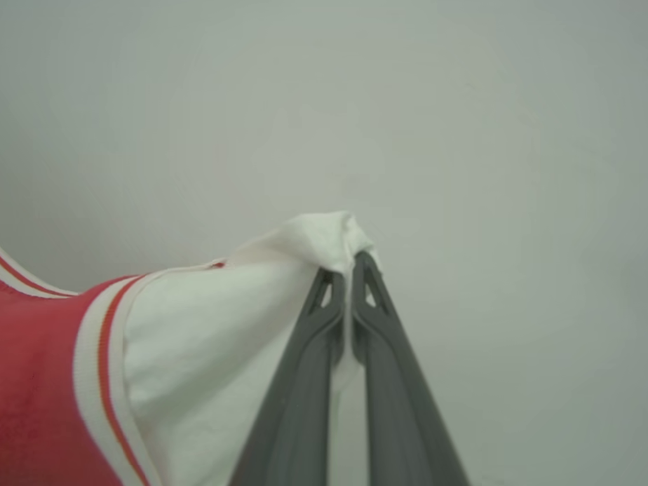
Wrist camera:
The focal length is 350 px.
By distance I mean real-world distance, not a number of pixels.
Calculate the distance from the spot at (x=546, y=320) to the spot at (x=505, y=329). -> 1.9 in
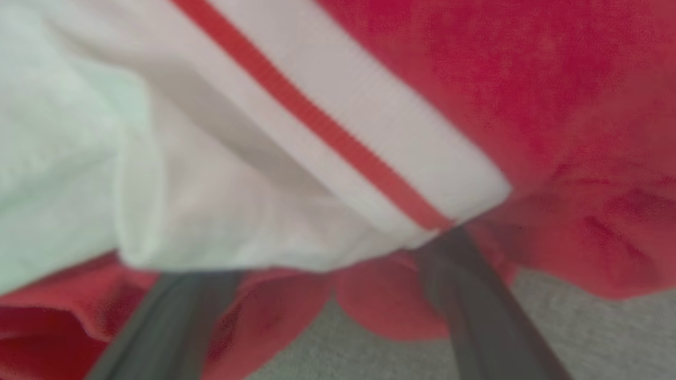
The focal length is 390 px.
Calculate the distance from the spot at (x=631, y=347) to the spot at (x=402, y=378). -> 2.5 in
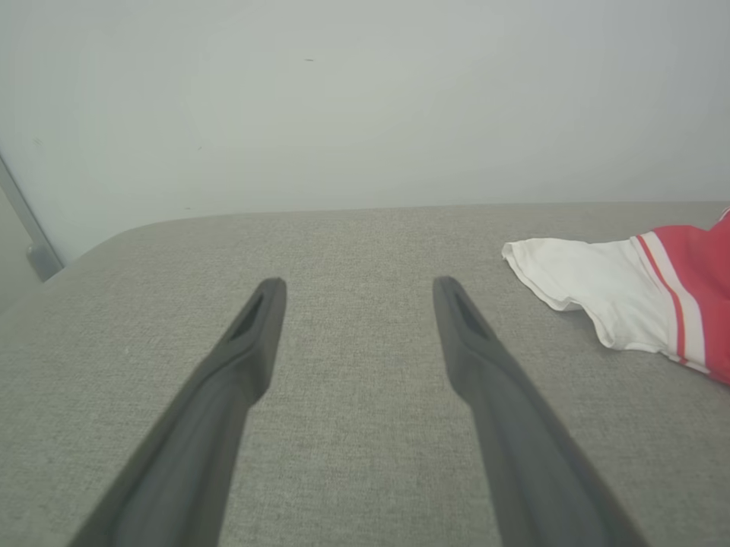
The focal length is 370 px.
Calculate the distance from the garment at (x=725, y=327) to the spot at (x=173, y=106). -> 28.5 in
